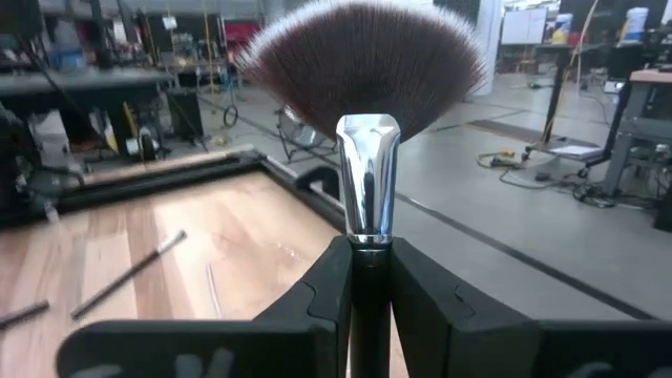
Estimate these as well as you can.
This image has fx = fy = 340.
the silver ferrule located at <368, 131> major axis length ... 1.5 inches
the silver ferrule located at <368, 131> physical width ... 0.5 inches
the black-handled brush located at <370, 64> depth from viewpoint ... 3.7 inches
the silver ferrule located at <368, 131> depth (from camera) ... 3.7 inches
